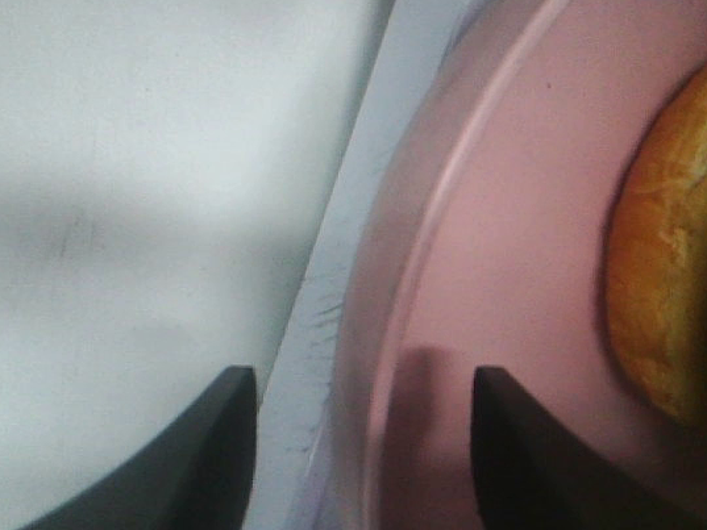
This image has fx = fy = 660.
1. So how far away from us is the burger at pixel (683, 242) in this picture?
6 in
2. For this image, determine the depth of the point at (192, 161).
7 in
3. Tell me which of the point at (366, 71) and the point at (299, 378) sits nearer to the lens.
the point at (299, 378)
